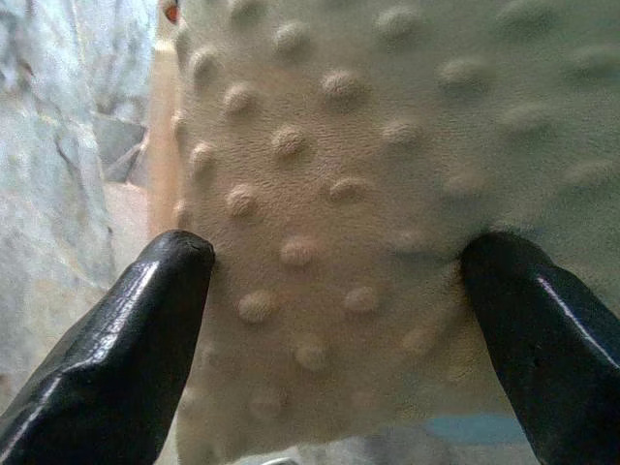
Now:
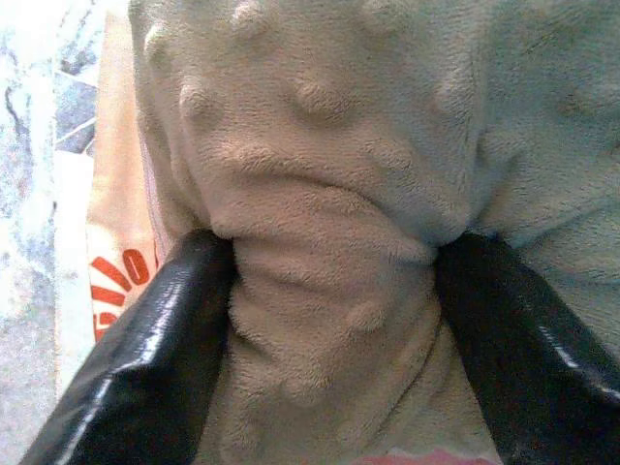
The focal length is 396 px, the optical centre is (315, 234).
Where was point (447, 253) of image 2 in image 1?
moved
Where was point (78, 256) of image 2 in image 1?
hidden
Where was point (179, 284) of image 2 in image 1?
on the gripper
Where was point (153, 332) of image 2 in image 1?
on the gripper
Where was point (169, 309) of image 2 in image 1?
on the gripper
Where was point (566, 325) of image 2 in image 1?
on the gripper
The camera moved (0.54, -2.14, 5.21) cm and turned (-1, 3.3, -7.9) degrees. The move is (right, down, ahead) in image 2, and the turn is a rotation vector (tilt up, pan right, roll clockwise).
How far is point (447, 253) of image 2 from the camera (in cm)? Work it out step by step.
Same point in image 1: it moved, so can't triangulate
Depth by eye ≈ 8.9 cm
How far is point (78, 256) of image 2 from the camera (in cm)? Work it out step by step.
Same point in image 1: hidden, so can't triangulate
Depth by eye ≈ 46.9 cm
